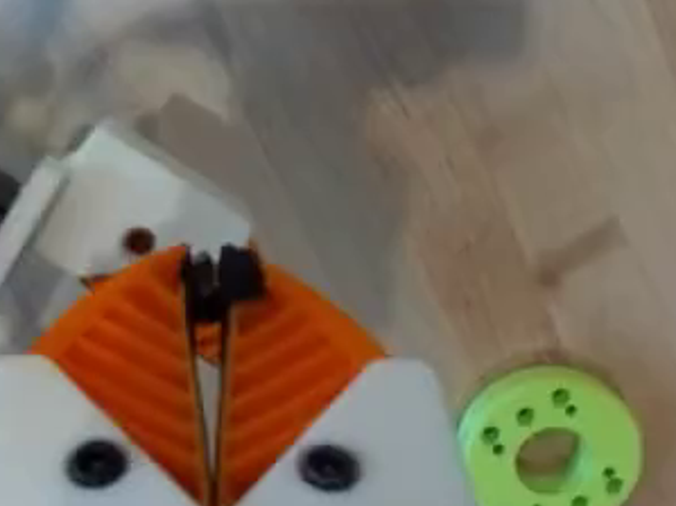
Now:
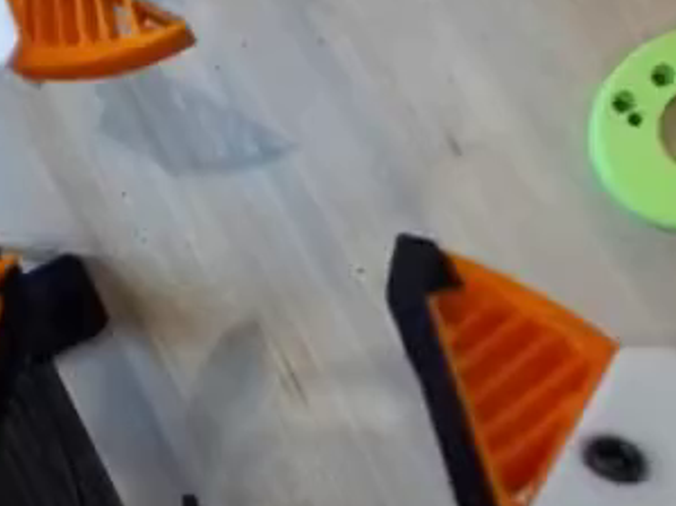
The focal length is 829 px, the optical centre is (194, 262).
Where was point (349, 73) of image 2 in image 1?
hidden
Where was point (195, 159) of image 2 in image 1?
hidden
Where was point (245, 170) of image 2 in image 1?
hidden
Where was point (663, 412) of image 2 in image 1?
on the gripper
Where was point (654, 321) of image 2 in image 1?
out of view
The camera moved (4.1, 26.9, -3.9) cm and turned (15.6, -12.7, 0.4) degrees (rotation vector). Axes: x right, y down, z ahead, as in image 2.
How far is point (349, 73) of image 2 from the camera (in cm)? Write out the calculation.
In image 1: hidden, so can't triangulate
Depth ≈ 42.9 cm
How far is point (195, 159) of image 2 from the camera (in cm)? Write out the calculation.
In image 1: hidden, so can't triangulate
Depth ≈ 44.4 cm
